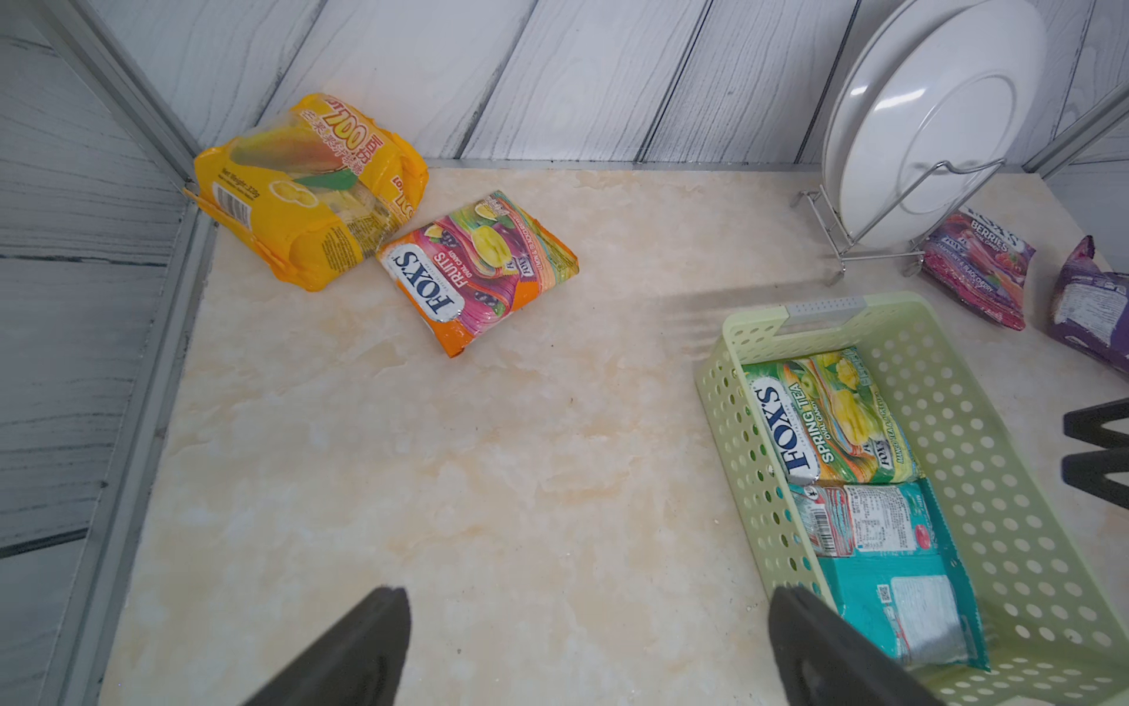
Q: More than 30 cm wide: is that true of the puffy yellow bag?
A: no
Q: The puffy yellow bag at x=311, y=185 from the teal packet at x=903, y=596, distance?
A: 58.1 cm
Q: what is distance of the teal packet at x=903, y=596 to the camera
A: 30.1 cm
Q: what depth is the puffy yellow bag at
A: 34.9 cm
